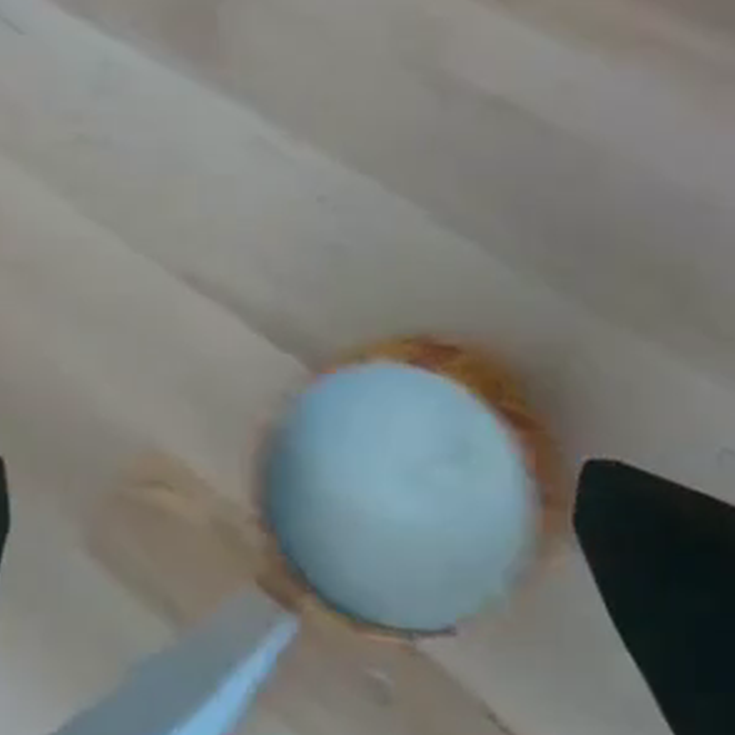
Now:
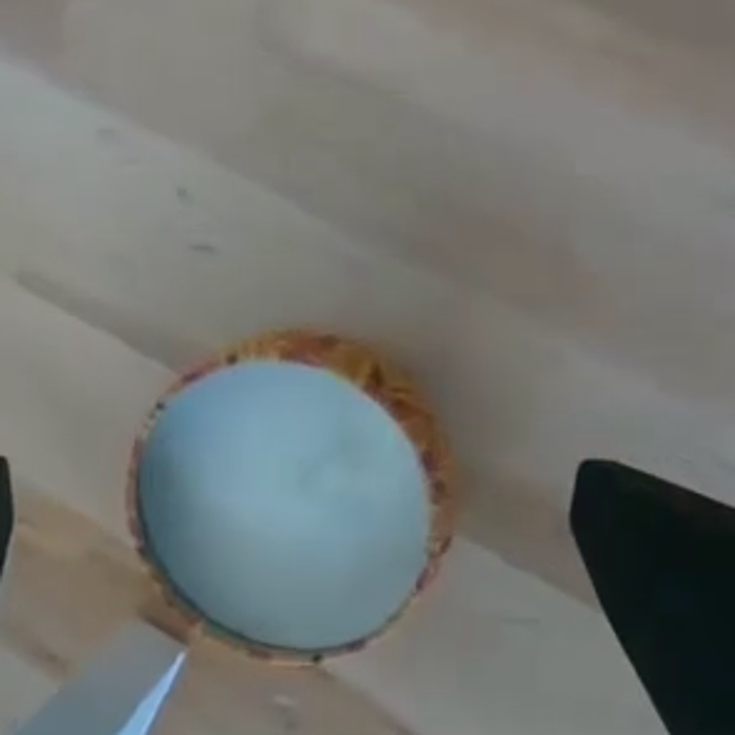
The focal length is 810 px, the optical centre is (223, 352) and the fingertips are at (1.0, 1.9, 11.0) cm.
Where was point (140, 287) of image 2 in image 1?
[281, 285]
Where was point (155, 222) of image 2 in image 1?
[298, 226]
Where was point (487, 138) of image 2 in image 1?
[624, 165]
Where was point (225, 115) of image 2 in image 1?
[370, 130]
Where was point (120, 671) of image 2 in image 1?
[220, 638]
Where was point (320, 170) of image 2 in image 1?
[456, 186]
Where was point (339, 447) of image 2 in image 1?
[452, 451]
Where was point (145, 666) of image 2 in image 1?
[245, 636]
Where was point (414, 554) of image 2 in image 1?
[507, 554]
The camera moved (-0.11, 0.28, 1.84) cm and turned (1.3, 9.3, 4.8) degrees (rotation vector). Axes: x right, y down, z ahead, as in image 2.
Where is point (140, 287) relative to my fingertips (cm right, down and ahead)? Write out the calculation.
Match in image 1: (281, 285)
Lens distortion: small
With the camera's turn undone = (281, 285) rotated by (-1.3, -9.3, -4.8) degrees = (144, 304)
Parallax in y = 304 - 287 = 17 px
Pixels from centre = 304 - 352 = -48 px
Depth = (focal length * move down - pixels from centre * move ahead) / parallax = (810 * 0.28 - (-48) * 1.84) / 17 = (226.8 - (-88.32)) / 17 = 315.12 / 17 = 18.5 cm
Right of the camera = (x - centre x) * depth / focal length = (140 - 223) * 18.5 / 810 = -1.9 cm
Down from the camera = (y - centre y) * depth / focal length = (287 - 352) * 18.5 / 810 = -1.5 cm
Offset = (right, down, depth) - fingertips = (-1.9, -1.5, 18.5) - (1.0, 1.9, 11.0) = (-2.9, -3.4, 7.5) cm
Would the fingertips close on that exact spot? no
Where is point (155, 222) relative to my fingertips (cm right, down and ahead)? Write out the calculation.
Match in image 1: (298, 226)
Lens distortion: small
With the camera's turn undone = (298, 226) rotated by (-1.3, -9.3, -4.8) degrees = (156, 245)
Parallax in y = 245 - 222 = 23 px
Pixels from centre = 245 - 352 = -107 px
Depth = (focal length * move down - pixels from centre * move ahead) / parallax = (810 * 0.28 - (-107) * 1.84) / 23 = (226.8 - (-196.88)) / 23 = 423.68 / 23 = 18.4 cm
Right of the camera = (x - centre x) * depth / focal length = (155 - 223) * 18.4 / 810 = -1.5 cm
Down from the camera = (y - centre y) * depth / focal length = (222 - 352) * 18.4 / 810 = -3.0 cm
Offset = (right, down, depth) - fingertips = (-1.5, -3.0, 18.4) - (1.0, 1.9, 11.0) = (-2.5, -4.9, 7.4) cm
Would the fingertips close on that exact spot? no
